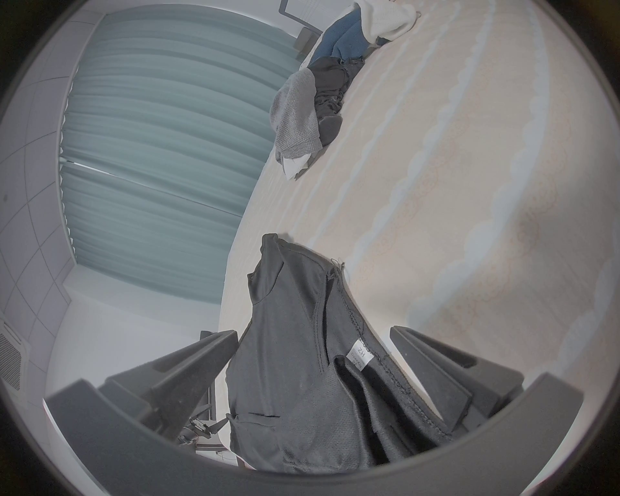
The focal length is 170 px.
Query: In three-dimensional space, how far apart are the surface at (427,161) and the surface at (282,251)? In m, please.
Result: 0.211 meters
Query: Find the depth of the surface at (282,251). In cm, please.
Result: 25.2 centimeters
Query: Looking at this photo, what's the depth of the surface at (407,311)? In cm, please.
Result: 10.0 centimeters
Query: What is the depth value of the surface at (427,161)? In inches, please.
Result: 4.3 inches
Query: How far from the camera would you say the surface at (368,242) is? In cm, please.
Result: 14.7 centimeters
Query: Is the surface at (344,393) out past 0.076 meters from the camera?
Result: Yes
